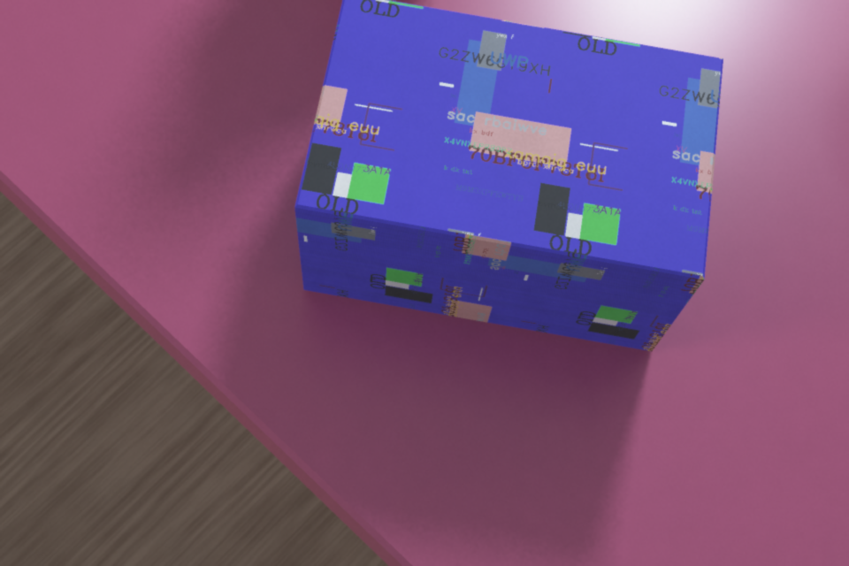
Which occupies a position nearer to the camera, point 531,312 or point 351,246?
point 351,246

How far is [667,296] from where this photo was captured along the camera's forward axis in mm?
366

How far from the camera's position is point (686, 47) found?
1.506 feet

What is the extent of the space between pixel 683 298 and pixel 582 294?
31mm

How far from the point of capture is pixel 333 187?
0.354m

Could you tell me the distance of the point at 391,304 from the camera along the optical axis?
0.412m

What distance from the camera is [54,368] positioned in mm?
1305

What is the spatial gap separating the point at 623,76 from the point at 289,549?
959 mm

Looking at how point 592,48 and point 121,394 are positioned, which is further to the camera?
point 121,394

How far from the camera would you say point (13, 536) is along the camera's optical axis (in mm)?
1237

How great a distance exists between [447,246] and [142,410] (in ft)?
3.264

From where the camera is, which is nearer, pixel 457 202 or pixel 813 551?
pixel 457 202

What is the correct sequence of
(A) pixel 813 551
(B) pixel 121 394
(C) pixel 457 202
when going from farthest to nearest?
(B) pixel 121 394
(A) pixel 813 551
(C) pixel 457 202

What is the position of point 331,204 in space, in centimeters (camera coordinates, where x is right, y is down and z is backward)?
(-2.7, -2.3, -35.2)

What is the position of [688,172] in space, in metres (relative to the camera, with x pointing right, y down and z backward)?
(0.079, -0.033, -0.362)

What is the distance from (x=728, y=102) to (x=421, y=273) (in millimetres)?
149

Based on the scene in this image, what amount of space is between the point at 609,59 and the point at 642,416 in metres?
0.119

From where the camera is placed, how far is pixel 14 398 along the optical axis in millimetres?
1290

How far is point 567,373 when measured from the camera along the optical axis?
40.8cm

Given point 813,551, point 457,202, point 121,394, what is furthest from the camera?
point 121,394

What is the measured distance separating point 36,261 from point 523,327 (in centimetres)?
104.9

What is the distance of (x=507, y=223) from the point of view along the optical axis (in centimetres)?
35.3

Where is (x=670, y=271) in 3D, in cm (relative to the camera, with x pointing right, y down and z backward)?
(7.2, -0.3, -35.0)
